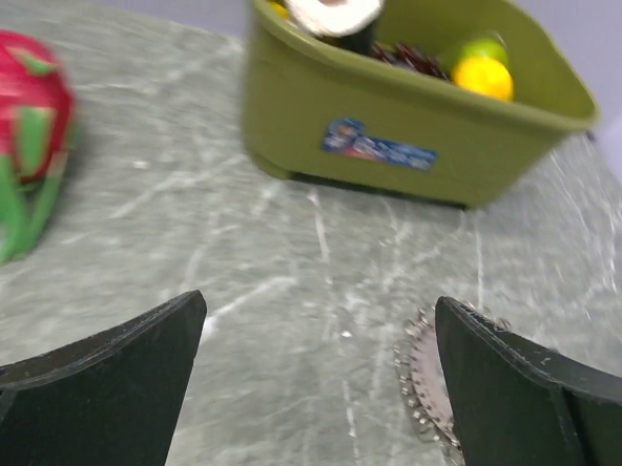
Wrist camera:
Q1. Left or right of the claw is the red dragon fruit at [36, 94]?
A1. left

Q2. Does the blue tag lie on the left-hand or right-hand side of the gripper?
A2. right

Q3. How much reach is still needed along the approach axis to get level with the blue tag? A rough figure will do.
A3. 26 centimetres

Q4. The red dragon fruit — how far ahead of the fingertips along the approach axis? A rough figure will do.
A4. 20 centimetres

